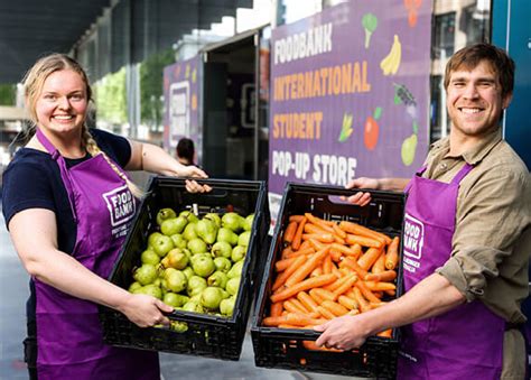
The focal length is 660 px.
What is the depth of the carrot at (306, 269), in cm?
231.4
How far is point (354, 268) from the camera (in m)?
2.346
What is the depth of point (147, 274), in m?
2.295
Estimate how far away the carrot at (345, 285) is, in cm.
225.0
